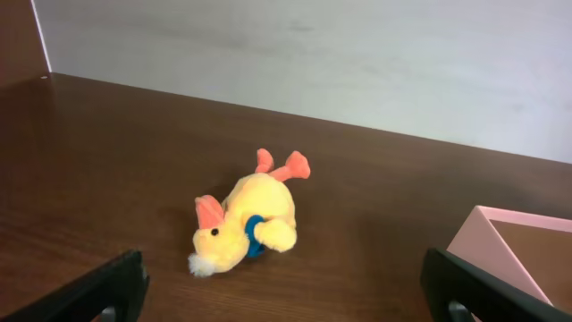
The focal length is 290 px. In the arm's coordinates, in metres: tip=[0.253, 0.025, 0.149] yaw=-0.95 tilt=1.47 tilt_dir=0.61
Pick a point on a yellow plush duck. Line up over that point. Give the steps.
Yellow plush duck: pixel (245, 224)
Going straight down, the gripper lands: below the image
Offset right in the image ≈ -0.020 m
Offset up in the image ≈ 0.135 m
Image right, in the arm's axes = (cos(yaw), sin(yaw)) = (cos(-0.95), sin(-0.95)) = (0.582, -0.813)
Image up, in the arm's axes = (-sin(yaw), cos(yaw)) = (0.813, 0.582)
Move = offset right * image right + offset up * image up = -0.020 * (0.582, -0.813) + 0.135 * (0.813, 0.582) = (0.098, 0.095) m
New position = tip + move = (0.253, 0.025) + (0.098, 0.095) = (0.351, 0.120) m
Distance to move = sqrt(0.098^2 + 0.095^2) = 0.136 m
Lined up already (within 0.02 m)? 0.136 >= 0.02, so no
